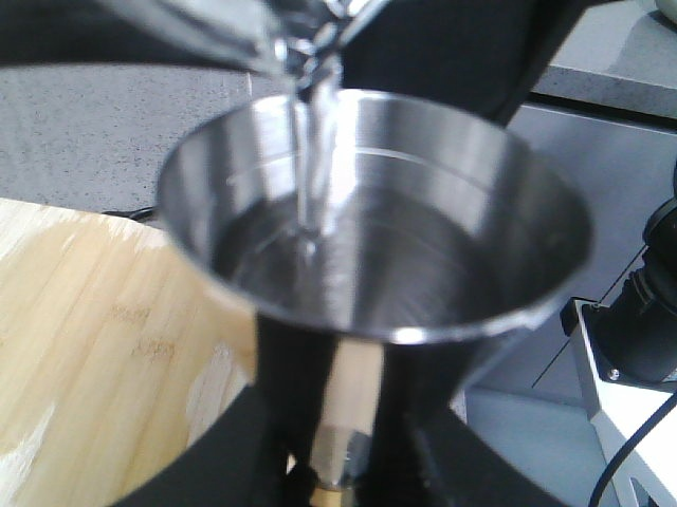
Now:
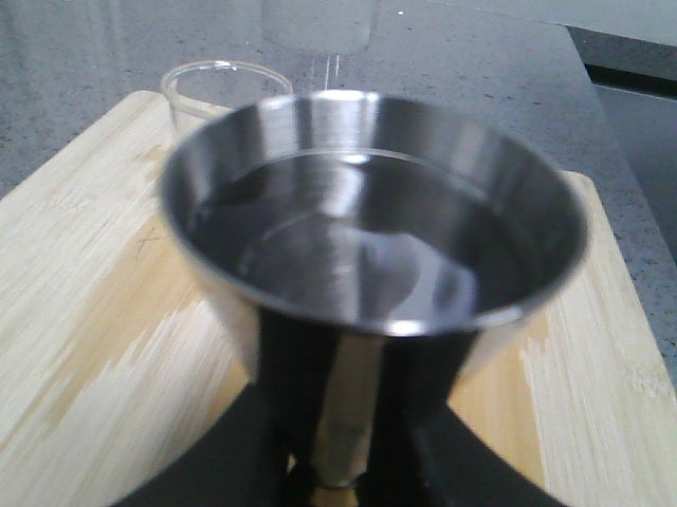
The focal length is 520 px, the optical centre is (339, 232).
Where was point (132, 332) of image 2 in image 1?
out of view
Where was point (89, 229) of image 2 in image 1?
out of view
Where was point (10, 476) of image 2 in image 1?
out of view
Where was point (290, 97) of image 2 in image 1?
moved
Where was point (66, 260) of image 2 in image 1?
out of view
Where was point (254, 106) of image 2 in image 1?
moved
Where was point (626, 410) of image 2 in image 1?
out of view
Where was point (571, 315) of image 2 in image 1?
hidden
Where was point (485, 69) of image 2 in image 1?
hidden
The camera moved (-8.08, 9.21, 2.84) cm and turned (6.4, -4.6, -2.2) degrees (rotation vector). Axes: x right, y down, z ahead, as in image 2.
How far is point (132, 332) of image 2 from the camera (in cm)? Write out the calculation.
In image 1: out of view, so can't triangulate
Depth: about 17.9 cm
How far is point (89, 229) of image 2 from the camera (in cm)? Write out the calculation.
In image 1: out of view, so can't triangulate
Depth: about 21.6 cm
